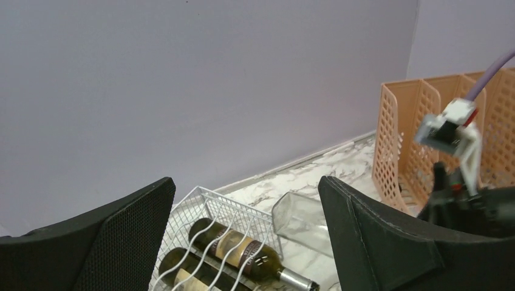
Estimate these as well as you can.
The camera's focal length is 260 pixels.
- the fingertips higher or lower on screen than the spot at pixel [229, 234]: higher
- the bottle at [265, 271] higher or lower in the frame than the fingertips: lower
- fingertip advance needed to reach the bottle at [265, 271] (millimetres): 58
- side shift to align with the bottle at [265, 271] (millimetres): 19 to the right
